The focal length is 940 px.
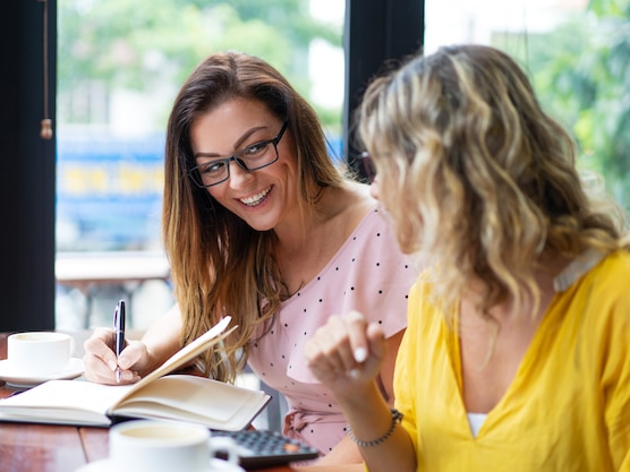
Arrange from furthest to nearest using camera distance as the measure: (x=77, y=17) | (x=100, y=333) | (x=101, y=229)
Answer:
(x=101, y=229), (x=77, y=17), (x=100, y=333)

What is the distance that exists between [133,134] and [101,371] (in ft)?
10.6

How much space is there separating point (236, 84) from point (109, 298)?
2412 millimetres

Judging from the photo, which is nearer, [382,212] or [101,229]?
[382,212]

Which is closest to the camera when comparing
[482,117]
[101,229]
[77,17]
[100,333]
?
[482,117]

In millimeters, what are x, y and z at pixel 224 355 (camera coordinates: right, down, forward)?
(-172, 229, 1797)

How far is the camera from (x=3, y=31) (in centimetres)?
228

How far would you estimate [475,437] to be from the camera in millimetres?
1242

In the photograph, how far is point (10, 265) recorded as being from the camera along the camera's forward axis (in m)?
2.37

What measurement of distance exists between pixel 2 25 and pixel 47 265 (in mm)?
599

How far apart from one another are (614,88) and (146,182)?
219 cm

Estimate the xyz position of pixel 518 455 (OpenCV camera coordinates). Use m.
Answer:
(0.26, 0.28, 1.20)

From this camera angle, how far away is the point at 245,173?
1742 millimetres

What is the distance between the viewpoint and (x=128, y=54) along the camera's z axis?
5.12m

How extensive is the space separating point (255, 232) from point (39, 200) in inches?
27.6

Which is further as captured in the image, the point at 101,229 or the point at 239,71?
the point at 101,229

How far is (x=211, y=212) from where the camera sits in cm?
192

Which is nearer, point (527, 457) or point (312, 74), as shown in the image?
point (527, 457)

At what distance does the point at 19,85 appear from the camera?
231cm

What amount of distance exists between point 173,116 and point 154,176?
2.39 metres

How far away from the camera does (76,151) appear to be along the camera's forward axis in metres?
4.13

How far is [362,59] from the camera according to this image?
2.51m

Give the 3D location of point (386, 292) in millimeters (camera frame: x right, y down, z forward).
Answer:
(137, 108, 1803)
